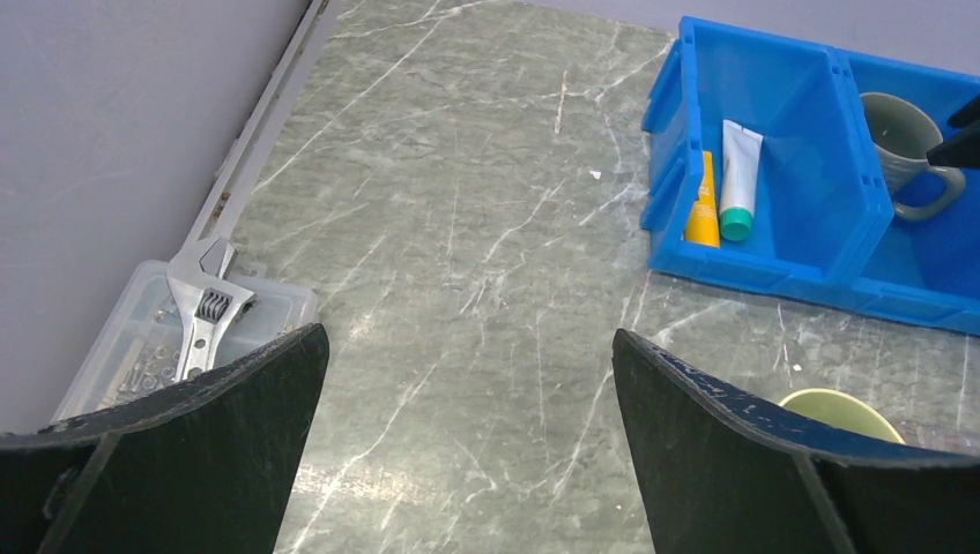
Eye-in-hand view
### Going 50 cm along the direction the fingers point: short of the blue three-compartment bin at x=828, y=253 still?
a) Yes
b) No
b

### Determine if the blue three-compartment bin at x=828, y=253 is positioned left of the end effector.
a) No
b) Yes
a

